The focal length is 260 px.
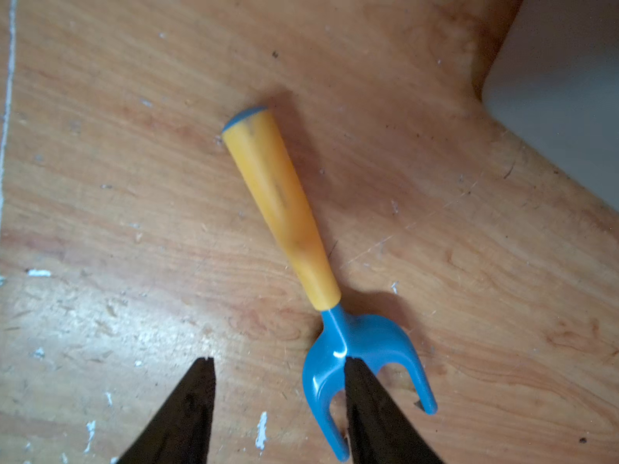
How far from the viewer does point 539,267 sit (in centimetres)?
21.0

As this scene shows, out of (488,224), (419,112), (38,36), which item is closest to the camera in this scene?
(38,36)

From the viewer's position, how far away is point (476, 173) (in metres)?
0.178

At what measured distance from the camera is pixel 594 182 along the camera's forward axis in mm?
173

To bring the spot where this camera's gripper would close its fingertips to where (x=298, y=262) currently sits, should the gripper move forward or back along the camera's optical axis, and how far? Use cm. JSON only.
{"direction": "forward", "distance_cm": 4.2}

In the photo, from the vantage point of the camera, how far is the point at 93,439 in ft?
0.476

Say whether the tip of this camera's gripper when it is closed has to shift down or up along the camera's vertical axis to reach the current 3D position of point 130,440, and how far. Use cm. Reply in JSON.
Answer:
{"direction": "down", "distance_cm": 7.0}

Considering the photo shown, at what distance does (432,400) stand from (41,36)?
0.282 metres

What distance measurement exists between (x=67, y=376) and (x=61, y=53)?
15.5 cm

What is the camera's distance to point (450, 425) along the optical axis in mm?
222

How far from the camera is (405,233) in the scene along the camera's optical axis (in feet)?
0.568

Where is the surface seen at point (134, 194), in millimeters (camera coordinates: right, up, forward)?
(-90, 18, 125)

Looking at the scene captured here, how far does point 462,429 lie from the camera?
22.6 centimetres

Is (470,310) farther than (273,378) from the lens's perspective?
Yes

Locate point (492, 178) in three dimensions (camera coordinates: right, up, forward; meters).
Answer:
(0.119, 0.033, 0.182)

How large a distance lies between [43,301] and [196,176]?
100mm

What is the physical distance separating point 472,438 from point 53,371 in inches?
12.04

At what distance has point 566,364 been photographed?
24.2cm

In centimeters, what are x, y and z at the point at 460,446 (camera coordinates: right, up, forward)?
(12.3, -16.5, 23.0)

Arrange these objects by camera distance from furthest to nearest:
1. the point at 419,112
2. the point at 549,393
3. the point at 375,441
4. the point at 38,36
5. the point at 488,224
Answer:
the point at 549,393 → the point at 488,224 → the point at 419,112 → the point at 38,36 → the point at 375,441

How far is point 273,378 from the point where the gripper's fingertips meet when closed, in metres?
0.085

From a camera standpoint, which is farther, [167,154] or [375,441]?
[167,154]

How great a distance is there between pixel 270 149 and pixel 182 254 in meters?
0.073

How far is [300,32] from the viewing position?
0.132 metres

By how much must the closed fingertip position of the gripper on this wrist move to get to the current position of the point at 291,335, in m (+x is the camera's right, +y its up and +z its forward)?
(-0.004, -0.012, 0.071)

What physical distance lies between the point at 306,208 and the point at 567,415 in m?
0.308

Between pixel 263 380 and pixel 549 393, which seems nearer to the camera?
pixel 263 380
